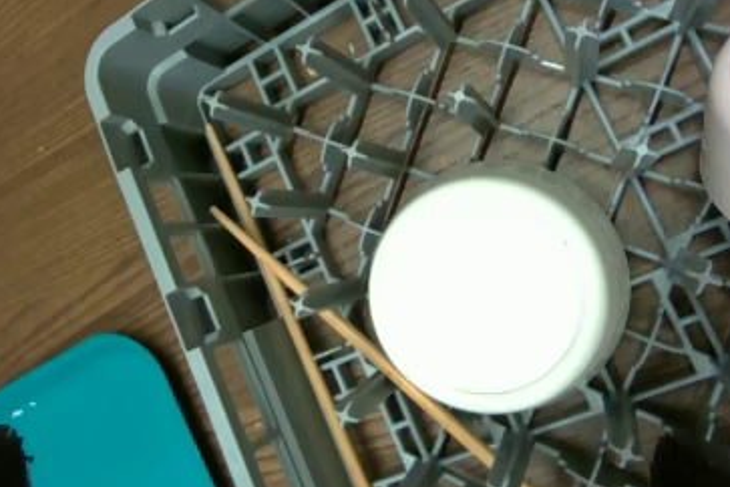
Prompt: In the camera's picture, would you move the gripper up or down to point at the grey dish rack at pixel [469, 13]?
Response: up

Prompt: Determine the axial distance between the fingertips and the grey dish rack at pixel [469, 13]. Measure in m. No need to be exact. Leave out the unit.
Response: 0.30

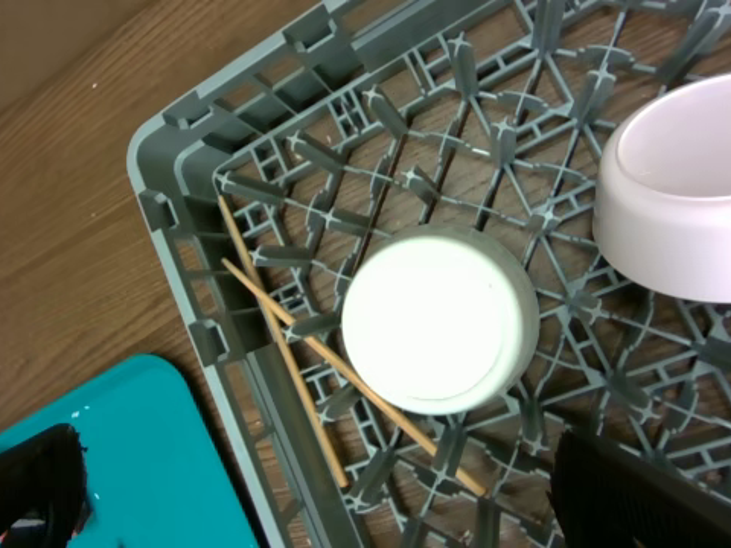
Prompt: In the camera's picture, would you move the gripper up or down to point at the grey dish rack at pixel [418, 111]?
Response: up

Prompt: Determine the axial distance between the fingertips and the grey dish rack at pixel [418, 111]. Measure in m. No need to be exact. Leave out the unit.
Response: 0.30

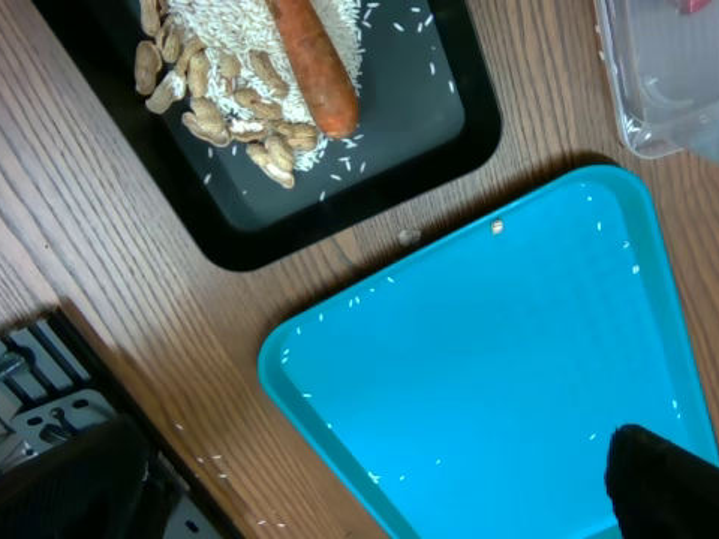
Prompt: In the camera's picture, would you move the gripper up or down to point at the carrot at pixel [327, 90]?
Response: up

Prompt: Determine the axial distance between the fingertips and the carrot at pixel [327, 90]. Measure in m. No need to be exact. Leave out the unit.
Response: 0.20

